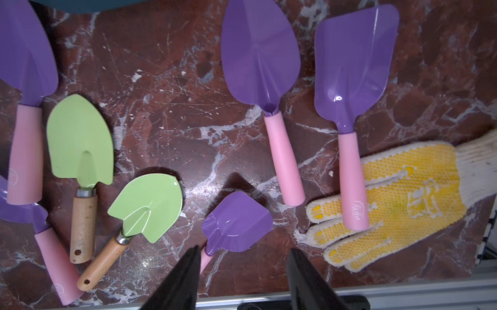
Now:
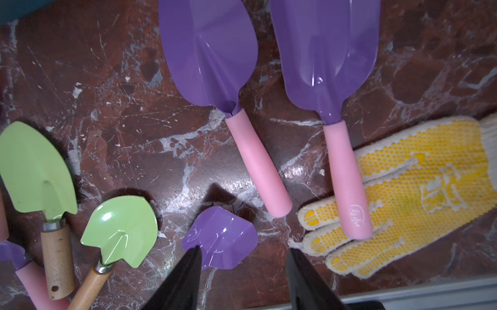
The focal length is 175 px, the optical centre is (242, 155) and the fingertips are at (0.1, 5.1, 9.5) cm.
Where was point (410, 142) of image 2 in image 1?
[403, 157]
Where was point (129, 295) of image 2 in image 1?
[137, 272]
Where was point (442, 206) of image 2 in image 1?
[423, 213]
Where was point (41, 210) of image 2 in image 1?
[76, 177]
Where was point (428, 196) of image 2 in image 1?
[413, 203]
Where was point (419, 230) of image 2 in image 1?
[403, 232]
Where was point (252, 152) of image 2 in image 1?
[281, 148]
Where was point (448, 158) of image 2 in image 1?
[430, 173]
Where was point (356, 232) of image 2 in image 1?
[355, 224]
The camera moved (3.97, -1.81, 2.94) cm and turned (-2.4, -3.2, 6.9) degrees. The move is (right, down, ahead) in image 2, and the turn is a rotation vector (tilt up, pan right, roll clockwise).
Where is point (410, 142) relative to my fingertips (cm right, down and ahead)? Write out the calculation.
Match in image 1: (403, 157)
Lens distortion: small, but non-square pixels can throw off triangulation
Depth by eye ≈ 15.6 cm
Right of the camera = (x - centre x) * depth / focal length = (410 - 242) * 15.6 / 175 = 15.0 cm
Down from the camera = (y - centre y) * depth / focal length = (142 - 155) * 15.6 / 175 = -1.2 cm
From the fingertips = (right, down, depth) - fingertips = (15.0, -1.2, 15.6) - (0.1, 5.1, 9.5) = (14.9, -6.3, 6.1) cm
Between the fingers? no
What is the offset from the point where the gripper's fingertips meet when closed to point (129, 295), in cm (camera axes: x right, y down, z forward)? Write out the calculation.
Match in image 1: (137, 272)
Lens distortion: small
With the camera's turn undone = (137, 272) rotated by (2.4, 3.2, -6.9) degrees = (166, 269)
Disparity in x = 166 - 129 = 37 px
Pixels from centre = 166 - 242 = -76 px
Depth = (focal length * move right - pixels from centre * move ahead) / disparity = (175 * 3.97 - (-76) * 2.94) / 37 = (694.75 - (-223.44)) / 37 = 918.19 / 37 = 24.8 cm
Right of the camera ≈ -16.2 cm
Down from the camera ≈ 18.6 cm
From the fingertips = (right, down, depth) - fingertips = (-16.2, 18.6, 24.8) - (0.1, 5.1, 9.5) = (-16.3, 13.5, 15.3) cm
Between the fingers? no
